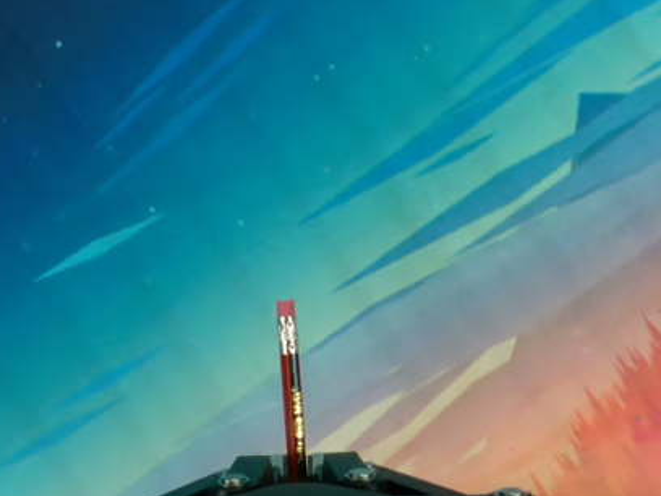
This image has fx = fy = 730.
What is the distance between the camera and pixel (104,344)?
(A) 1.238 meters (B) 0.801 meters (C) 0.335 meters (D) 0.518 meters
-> (C) 0.335 meters
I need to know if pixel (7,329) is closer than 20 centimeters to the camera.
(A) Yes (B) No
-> (B) No
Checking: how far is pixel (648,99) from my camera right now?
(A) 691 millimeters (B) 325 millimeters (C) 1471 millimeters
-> (B) 325 millimeters
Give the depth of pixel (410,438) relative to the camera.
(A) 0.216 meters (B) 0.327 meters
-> (B) 0.327 meters
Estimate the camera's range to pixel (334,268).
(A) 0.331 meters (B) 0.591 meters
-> (A) 0.331 meters
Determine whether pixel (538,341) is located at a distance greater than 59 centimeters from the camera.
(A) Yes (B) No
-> (B) No
